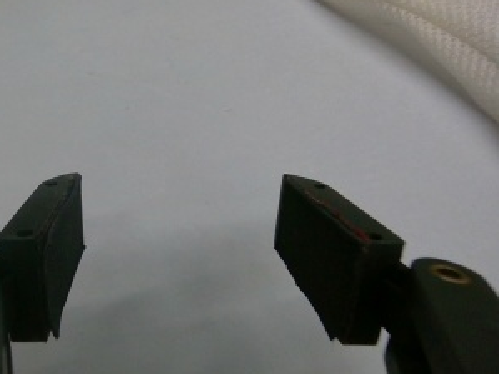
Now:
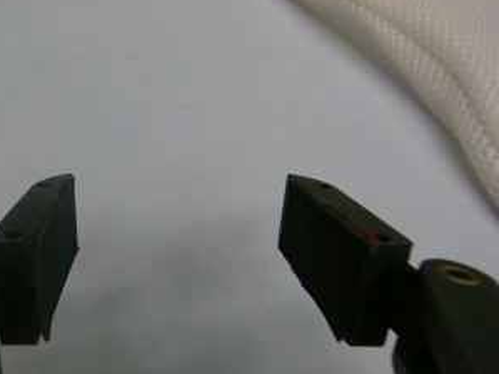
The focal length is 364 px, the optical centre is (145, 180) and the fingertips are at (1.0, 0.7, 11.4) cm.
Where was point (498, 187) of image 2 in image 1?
out of view
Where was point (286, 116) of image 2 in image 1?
[327, 117]
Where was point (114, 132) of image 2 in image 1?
[154, 136]
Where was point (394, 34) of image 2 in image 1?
[440, 34]
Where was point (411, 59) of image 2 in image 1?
[459, 58]
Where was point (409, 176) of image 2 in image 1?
[461, 174]
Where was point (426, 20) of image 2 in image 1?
[474, 18]
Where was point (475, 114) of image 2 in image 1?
out of view
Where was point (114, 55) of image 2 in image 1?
[155, 65]
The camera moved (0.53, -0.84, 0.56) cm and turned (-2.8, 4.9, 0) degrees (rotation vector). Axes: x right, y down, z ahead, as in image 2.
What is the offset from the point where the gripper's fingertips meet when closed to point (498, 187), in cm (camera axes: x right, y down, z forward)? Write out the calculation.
In image 1: out of view, so can't triangulate
Depth by eye ≈ 15.5 cm
Right of the camera ≈ 15.2 cm
Down from the camera ≈ 0.3 cm
Offset = (right, down, depth) - fingertips = (15.2, 0.3, 15.5) - (1.0, 0.7, 11.4) = (14.2, -0.4, 4.1) cm
Would closing now pinch that exact spot? no
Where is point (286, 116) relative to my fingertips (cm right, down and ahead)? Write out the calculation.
In image 1: (327, 117)
Lens distortion: small
With the camera's turn undone = (327, 117) rotated by (2.8, -4.9, 0) degrees = (291, 101)
Shift in y = 101 - 116 = -15 px
Pixels from centre = 101 - 180 = -79 px
Depth = (focal length · move down - pixels from centre · move ahead) / shift = (364 · (-0.84) - (-79) · 0.56) / (-15) = (-305.76 - (-44.24)) / (-15) = -261.52 / (-15) = 17.4 cm
Right of the camera = (x - centre x) · depth / focal length = (286 - 145) · 17.4 / 364 = 6.7 cm
Down from the camera = (y - centre y) · depth / focal length = (116 - 180) · 17.4 / 364 = -3.1 cm
Offset = (right, down, depth) - fingertips = (6.7, -3.1, 17.4) - (1.0, 0.7, 11.4) = (5.7, -3.8, 6.0) cm
Would closing now pinch that exact spot? no
